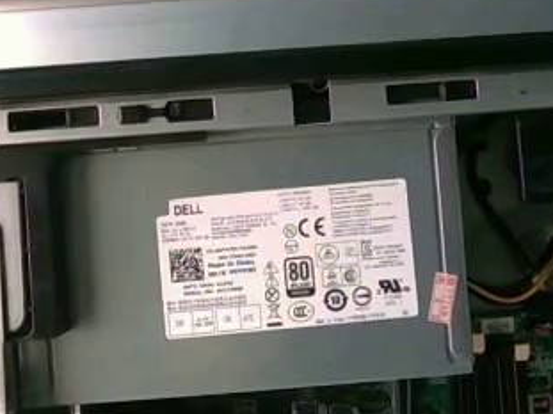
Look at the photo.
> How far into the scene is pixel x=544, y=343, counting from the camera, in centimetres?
35.7 centimetres.
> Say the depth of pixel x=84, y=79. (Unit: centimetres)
20.4 centimetres.
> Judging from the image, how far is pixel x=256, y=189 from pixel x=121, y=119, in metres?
0.045 metres.
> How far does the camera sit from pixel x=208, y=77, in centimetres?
20.5 centimetres.
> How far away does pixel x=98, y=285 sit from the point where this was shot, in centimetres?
21.6 centimetres.
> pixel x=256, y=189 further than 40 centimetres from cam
No.
